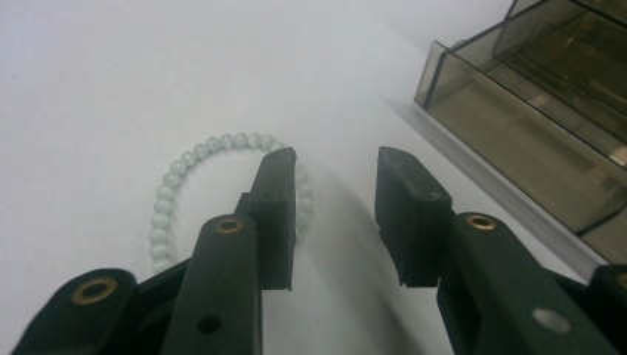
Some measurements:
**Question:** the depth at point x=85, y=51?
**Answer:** 17.2 cm

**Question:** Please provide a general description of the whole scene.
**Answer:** The jaws of a dark gripper extend over a plain, pale surface. A loop of pale beads lies partly behind the left jaw, and a translucent, brownish container stands at the upper right.

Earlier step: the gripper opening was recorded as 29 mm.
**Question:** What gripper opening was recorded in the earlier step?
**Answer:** 29 mm

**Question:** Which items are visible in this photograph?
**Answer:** Gripper jaws, a beaded bracelet and a translucent container

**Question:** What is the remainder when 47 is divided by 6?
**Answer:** The remainder is 5.

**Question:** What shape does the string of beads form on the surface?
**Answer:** A rounded loop

